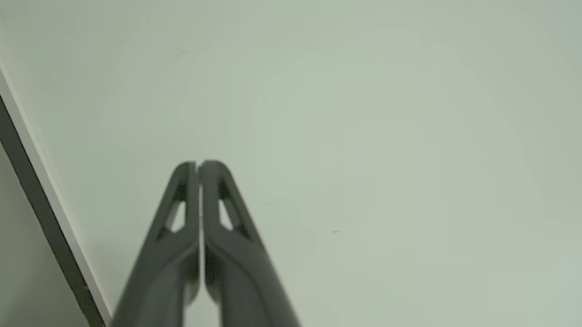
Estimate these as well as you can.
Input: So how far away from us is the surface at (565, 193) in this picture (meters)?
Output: It's roughly 0.887 m from the lens.
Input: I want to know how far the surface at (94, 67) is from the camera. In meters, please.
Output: Somewhere near 0.667 m.
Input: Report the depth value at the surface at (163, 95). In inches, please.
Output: I'd estimate 27.9 in.
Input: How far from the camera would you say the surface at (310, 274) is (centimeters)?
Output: Approximately 95.1 cm.
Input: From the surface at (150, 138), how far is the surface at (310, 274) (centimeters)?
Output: My estimate is 44.8 cm.
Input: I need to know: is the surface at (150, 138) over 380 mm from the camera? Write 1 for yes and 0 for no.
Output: 1
